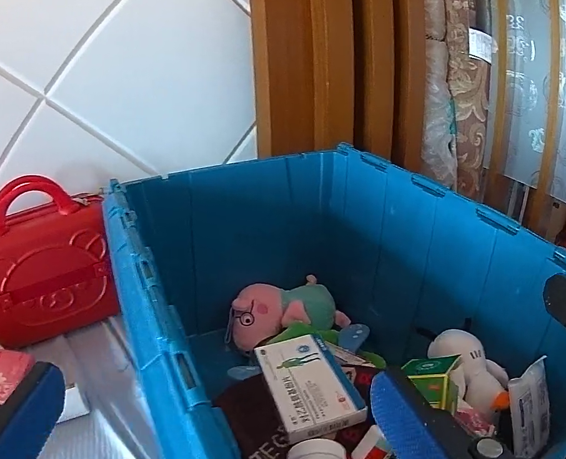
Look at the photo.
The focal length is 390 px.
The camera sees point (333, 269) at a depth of 701 millimeters.
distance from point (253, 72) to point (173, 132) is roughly 212 millimeters
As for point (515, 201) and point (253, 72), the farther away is point (515, 201).
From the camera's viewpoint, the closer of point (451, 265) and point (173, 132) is point (451, 265).
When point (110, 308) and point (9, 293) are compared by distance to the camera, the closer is point (9, 293).
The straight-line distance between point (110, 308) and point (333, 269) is 418 millimeters.
